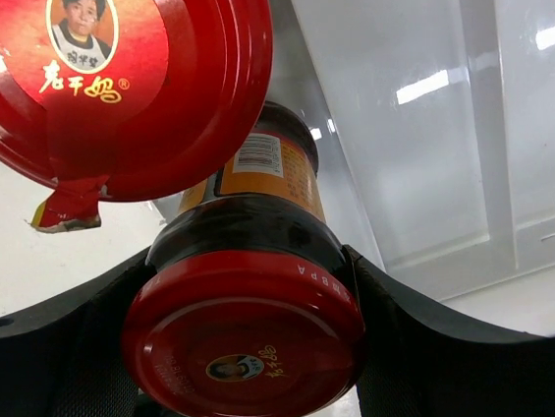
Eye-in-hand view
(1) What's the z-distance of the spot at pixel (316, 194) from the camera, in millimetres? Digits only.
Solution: 149
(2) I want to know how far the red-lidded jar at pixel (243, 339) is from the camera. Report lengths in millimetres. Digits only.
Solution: 92
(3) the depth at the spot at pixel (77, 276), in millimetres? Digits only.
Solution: 275
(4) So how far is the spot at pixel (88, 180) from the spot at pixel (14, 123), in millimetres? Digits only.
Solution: 17
